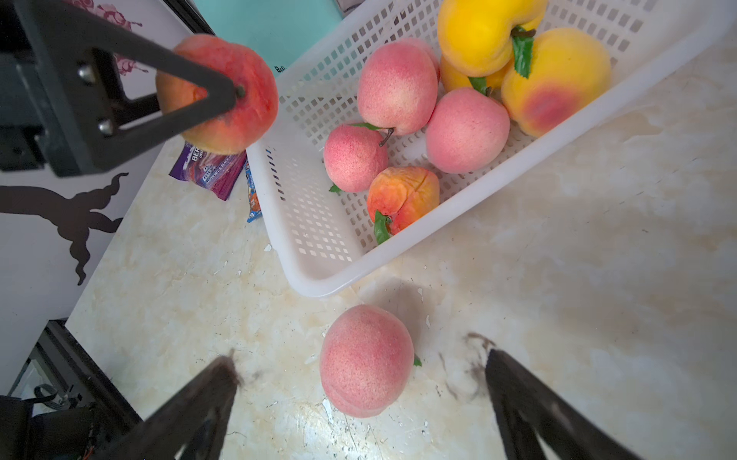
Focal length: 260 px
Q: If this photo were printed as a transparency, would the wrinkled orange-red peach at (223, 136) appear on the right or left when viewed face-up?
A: left
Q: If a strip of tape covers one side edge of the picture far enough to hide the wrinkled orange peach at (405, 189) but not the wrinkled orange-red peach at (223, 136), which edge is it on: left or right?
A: right
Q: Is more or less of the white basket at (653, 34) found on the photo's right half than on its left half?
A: more
